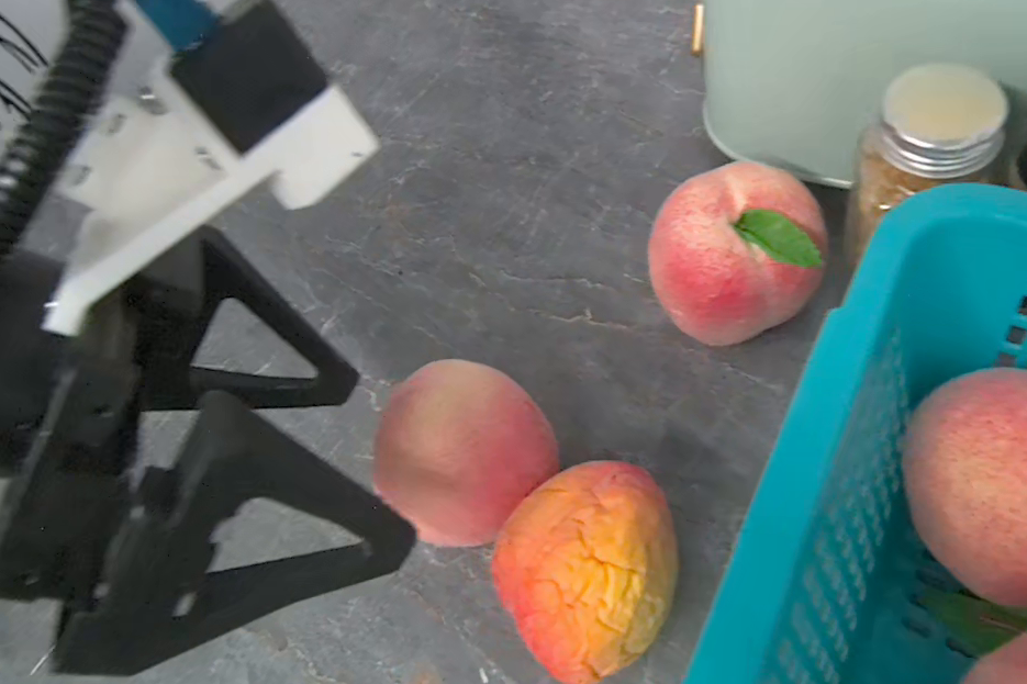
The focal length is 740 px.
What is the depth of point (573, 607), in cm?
24.8
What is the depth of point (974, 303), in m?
0.27
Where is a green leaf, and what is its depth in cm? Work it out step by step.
Location: (776, 235)
Edges: (745, 212), (819, 266)
Apparent size = √((819 − 745)² + (266 − 212)²) = 92 px
Actual size ≈ 4.0 cm
Depth = focal length × actual size / apparent size = 740 × 4.0 / 92 = 32.2 cm
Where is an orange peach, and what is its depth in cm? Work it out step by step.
Location: (584, 554)
Edges: (512, 615), (671, 525)
Apparent size = √((671 − 512)² + (615 − 525)²) = 183 px
Actual size ≈ 6.3 cm
Depth = focal length × actual size / apparent size = 740 × 6.3 / 183 = 25.5 cm
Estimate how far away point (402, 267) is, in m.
0.43
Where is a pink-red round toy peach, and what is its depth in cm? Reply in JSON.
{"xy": [1024, 472], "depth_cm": 22.8}
